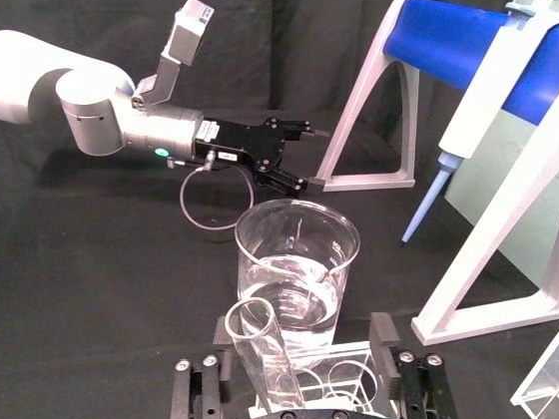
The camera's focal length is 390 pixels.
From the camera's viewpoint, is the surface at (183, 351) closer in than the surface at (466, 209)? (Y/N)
Y
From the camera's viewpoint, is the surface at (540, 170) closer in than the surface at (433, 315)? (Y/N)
Y
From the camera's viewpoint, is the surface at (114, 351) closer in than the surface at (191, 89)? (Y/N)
Y
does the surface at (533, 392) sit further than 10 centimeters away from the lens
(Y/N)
Y
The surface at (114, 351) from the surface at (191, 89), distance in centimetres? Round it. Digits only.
64
